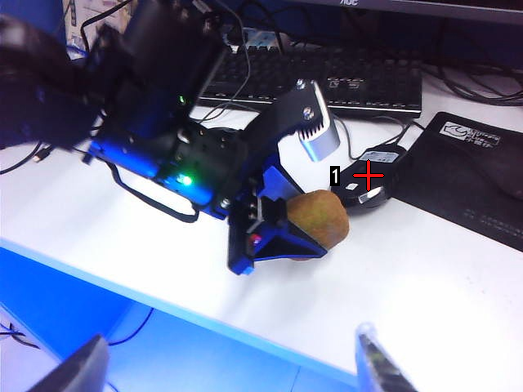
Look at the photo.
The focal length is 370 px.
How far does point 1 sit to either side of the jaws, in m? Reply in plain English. Estimate: 0.117 m right.
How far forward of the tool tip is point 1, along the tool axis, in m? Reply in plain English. Approx. 0.308 m.
